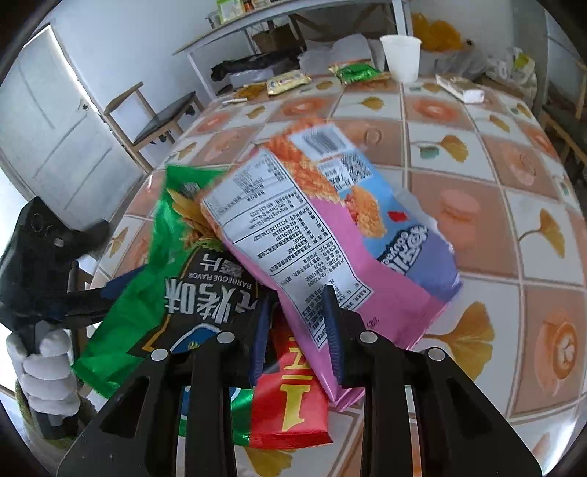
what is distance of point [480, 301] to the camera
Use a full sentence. In this image, the depth of point [480, 301] is roughly 10.5 cm.
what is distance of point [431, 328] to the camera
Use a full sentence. In this image, the depth of point [431, 328] is roughly 10.9 cm.
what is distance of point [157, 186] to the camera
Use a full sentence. In this image, the depth of point [157, 186] is roughly 29.3 cm.
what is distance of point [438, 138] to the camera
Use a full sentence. In this image, the depth of point [438, 138] is roughly 19.4 cm.
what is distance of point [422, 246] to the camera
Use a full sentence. In this image, the depth of point [422, 246] is roughly 12.6 cm.
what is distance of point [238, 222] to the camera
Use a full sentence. In this image, the depth of point [238, 222] is roughly 11.3 cm.
